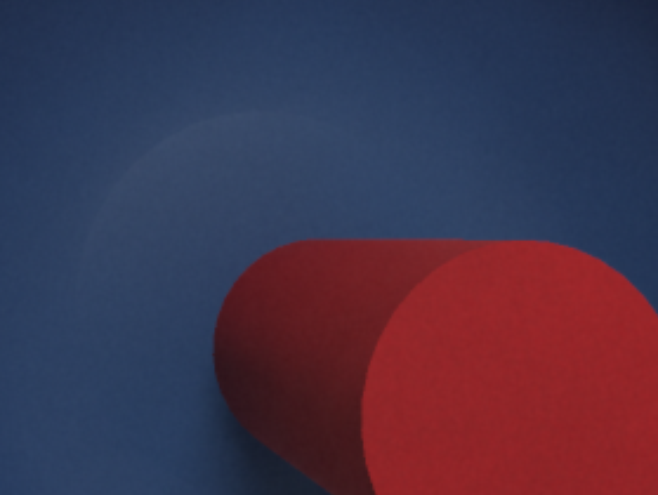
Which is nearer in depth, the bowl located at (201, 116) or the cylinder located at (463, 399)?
That would be the cylinder.
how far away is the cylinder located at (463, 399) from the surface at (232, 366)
approx 0.060 m
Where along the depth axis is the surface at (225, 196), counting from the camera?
It's 0.185 m away.
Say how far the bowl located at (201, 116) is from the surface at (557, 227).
My estimate is 0.065 m.
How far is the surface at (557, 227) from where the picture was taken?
That's 0.198 m.
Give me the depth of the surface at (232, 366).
0.171 m, roughly.
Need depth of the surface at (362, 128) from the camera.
0.192 m, roughly.
